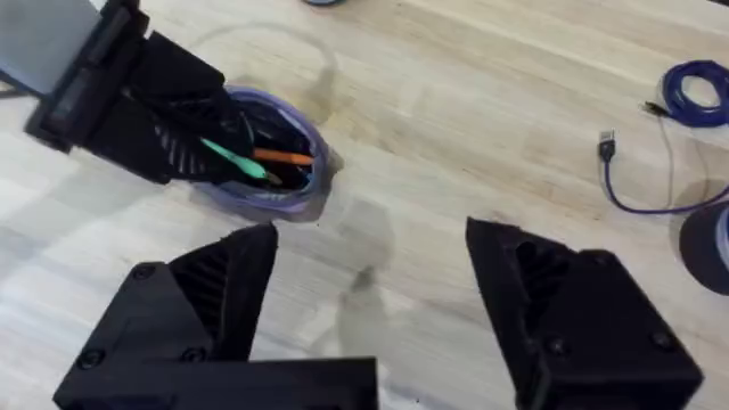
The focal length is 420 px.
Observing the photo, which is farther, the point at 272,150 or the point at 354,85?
the point at 354,85

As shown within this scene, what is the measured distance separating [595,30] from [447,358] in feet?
1.336

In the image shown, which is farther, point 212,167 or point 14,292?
point 14,292

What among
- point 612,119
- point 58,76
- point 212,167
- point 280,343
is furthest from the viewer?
point 612,119

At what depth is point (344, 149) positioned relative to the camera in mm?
457

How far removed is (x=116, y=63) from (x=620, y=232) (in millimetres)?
462

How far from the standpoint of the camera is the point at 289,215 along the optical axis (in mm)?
443

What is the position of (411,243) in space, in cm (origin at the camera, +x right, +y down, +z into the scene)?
(4.4, 4.6, 43.2)

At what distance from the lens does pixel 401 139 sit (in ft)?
1.505

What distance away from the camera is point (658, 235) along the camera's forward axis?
16.91 inches

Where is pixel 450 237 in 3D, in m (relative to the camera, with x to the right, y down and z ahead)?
(0.084, 0.040, 0.433)

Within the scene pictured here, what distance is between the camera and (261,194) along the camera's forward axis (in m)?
0.378

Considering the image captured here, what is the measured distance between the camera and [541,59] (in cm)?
47.8

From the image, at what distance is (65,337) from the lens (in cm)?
41.8

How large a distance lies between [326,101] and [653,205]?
1.205 feet

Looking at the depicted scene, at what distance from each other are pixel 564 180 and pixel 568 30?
18.4cm

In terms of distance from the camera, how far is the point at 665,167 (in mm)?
446

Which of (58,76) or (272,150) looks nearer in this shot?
(58,76)

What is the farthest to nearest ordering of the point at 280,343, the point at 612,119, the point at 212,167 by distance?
the point at 612,119 → the point at 280,343 → the point at 212,167

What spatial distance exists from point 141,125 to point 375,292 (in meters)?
0.261

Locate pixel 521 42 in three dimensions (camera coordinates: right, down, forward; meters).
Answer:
(0.176, -0.182, 0.483)

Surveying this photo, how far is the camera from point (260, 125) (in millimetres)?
414

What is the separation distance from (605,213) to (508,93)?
165mm
